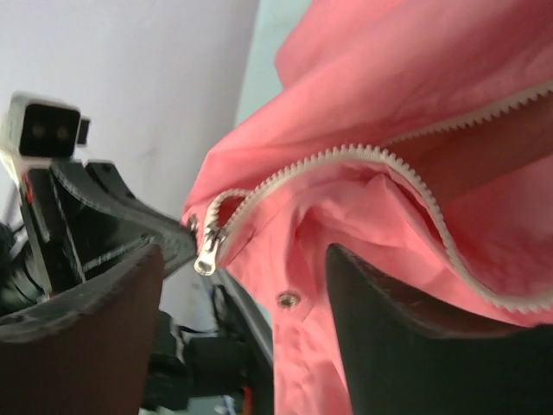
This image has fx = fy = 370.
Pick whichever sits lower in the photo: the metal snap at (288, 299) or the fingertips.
The metal snap at (288, 299)
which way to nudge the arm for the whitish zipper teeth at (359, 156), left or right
Right
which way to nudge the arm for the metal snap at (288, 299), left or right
Right
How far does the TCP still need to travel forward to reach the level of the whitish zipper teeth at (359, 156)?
About 4.2 cm
